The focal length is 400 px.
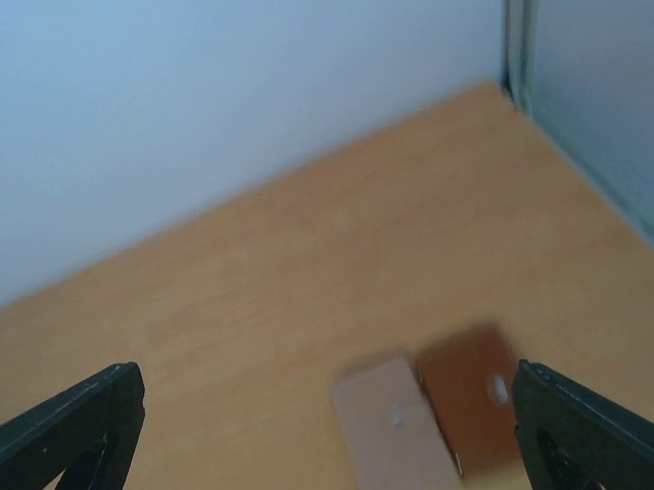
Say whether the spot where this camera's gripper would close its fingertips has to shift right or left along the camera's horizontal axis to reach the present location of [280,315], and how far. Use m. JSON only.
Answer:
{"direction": "left", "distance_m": 0.048}

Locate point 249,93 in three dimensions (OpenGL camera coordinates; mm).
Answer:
(-88, 177, -475)

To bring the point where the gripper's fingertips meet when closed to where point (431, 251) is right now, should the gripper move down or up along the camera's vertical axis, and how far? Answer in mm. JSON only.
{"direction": "up", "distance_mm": 24}

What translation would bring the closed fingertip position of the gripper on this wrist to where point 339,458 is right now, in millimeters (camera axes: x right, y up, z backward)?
(13, -154, -250)

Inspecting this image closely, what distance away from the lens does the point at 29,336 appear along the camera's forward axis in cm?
56.2

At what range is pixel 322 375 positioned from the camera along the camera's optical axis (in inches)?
15.32

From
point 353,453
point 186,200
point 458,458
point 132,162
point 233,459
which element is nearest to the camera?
point 458,458

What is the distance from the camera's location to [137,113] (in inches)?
18.11

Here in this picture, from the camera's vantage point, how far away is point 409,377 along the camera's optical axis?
0.344 meters

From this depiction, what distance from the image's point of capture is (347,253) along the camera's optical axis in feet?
1.488

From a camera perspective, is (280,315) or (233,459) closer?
(233,459)

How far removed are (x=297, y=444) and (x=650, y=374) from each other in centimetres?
29.1

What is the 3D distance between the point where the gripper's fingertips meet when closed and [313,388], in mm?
310

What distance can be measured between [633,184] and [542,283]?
144mm

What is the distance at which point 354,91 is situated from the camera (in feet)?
1.666

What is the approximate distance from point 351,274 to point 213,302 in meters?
0.173

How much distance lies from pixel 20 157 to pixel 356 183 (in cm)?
39.7

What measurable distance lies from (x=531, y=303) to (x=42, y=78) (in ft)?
1.723

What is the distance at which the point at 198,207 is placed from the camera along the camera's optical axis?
1.920 ft

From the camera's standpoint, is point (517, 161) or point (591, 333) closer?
point (591, 333)

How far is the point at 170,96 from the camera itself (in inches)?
17.86

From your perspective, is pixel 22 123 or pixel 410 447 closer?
pixel 410 447

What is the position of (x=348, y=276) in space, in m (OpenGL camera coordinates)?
(0.027, -0.037, -0.438)

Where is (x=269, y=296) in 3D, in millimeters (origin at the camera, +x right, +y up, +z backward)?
(-62, -62, -459)

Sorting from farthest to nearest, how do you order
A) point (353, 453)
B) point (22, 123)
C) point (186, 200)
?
point (186, 200), point (22, 123), point (353, 453)

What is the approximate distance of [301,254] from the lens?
474 millimetres

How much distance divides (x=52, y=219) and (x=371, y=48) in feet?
1.558
